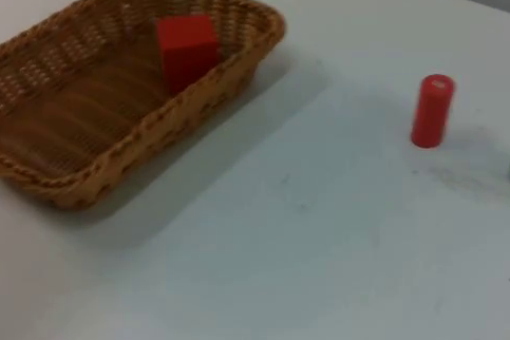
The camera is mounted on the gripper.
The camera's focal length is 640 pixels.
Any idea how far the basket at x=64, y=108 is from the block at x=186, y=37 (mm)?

Around 132 millimeters.

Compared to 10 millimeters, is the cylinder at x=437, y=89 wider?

Yes

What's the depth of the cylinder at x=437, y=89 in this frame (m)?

0.532 meters from the camera.

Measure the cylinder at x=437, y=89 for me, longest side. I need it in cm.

That's around 6.4 centimeters.

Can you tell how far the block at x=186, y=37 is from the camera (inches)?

Approximately 22.7 inches.

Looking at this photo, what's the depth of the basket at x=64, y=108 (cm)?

Its depth is about 60.2 centimeters.

